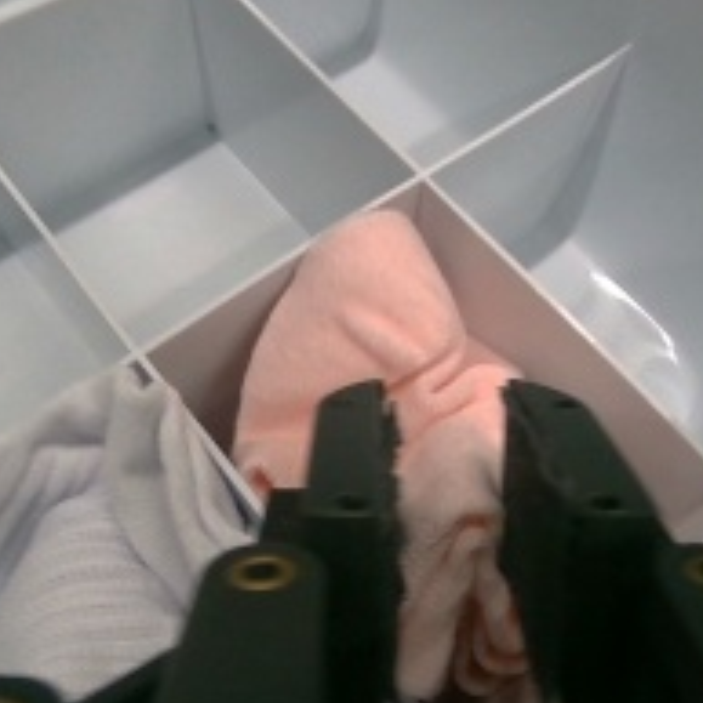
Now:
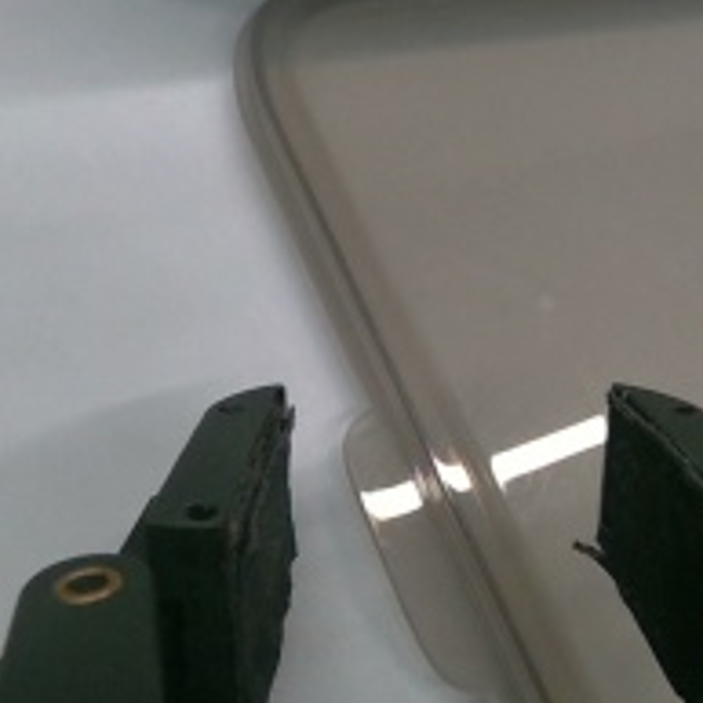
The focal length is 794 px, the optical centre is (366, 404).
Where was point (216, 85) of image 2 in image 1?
out of view
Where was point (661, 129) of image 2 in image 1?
out of view
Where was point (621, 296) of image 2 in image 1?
out of view
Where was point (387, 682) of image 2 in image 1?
out of view
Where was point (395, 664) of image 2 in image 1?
out of view
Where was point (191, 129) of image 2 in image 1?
out of view
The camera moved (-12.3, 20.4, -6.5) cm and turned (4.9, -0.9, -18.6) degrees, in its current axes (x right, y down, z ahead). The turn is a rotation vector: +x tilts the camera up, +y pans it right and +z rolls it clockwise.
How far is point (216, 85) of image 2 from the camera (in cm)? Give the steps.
In image 1: out of view, so can't triangulate
Depth: about 15.3 cm
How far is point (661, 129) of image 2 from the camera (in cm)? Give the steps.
In image 1: out of view, so can't triangulate
Depth: about 17.3 cm
